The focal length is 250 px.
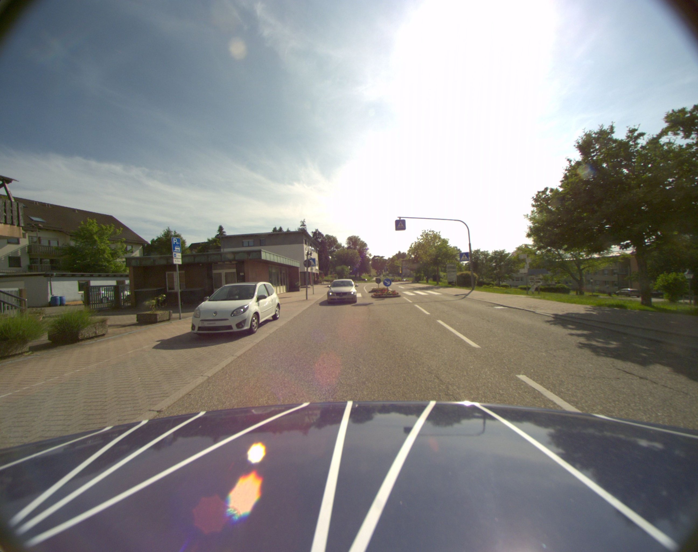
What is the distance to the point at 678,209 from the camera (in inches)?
296

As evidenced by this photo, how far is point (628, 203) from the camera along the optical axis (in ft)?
22.9

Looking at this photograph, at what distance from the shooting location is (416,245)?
196 feet

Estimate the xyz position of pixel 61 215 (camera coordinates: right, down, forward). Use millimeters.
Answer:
(-42956, -9450, 36480)

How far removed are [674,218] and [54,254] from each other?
177 ft

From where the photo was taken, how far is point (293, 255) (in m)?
40.3

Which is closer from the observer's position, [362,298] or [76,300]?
[362,298]

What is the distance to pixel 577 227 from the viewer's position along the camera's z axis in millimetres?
8760

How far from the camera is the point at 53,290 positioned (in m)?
20.4

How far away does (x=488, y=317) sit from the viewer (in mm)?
9113

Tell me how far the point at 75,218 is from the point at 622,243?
5983 cm

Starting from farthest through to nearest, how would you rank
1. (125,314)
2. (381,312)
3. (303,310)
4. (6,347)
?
(125,314), (303,310), (381,312), (6,347)

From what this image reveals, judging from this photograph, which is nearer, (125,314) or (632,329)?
(632,329)

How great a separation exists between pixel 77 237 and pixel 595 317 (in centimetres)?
4695

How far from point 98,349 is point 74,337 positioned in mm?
818

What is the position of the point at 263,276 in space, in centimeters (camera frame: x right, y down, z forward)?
(-719, -16, 2035)

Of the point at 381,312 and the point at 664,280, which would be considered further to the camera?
the point at 664,280

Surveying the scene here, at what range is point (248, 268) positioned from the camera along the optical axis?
17.4 m

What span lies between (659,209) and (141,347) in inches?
569

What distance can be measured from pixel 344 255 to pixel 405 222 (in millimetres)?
36159

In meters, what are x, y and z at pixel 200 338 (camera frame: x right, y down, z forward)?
(-3.79, 1.50, 6.21)

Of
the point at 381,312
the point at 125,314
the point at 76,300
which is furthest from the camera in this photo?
the point at 76,300

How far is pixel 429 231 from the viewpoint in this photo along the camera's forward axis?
178 ft
